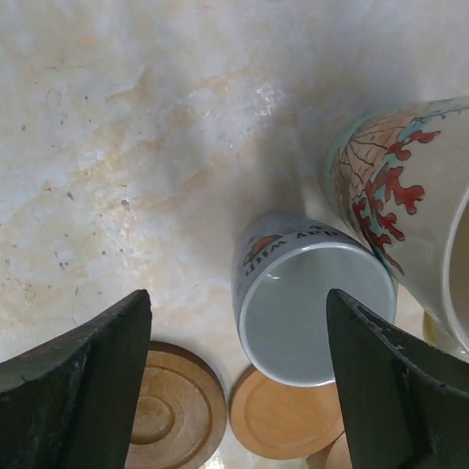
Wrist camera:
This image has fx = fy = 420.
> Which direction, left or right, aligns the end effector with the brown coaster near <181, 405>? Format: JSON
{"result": "left"}
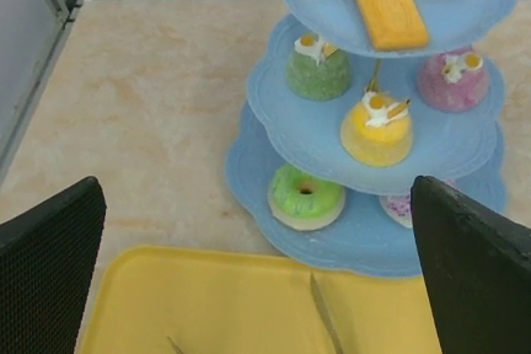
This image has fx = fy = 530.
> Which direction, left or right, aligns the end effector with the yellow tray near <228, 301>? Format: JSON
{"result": "left"}
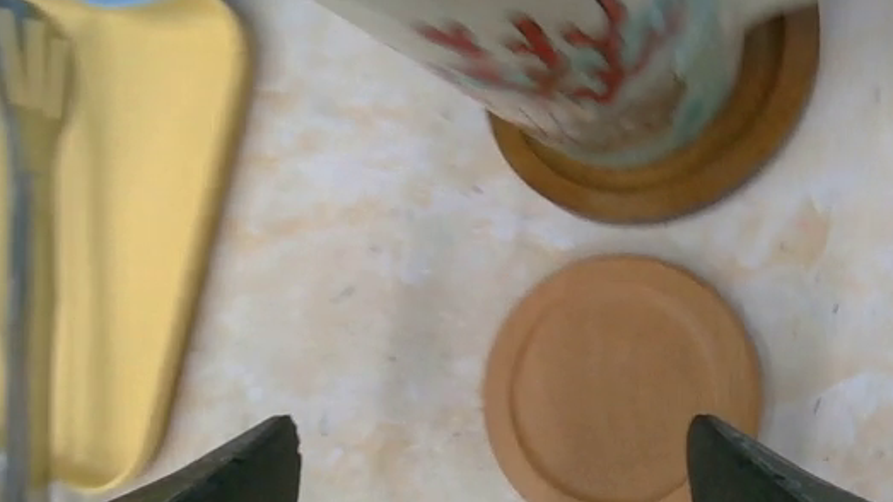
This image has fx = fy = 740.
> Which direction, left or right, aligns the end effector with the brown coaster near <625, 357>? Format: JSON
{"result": "right"}
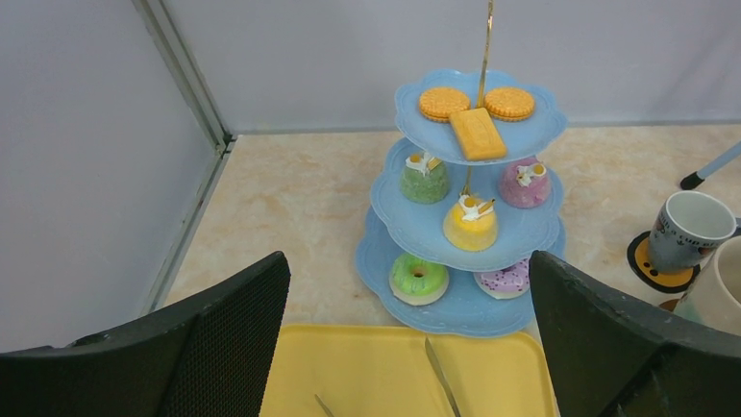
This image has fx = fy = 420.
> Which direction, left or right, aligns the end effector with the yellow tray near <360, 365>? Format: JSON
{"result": "left"}
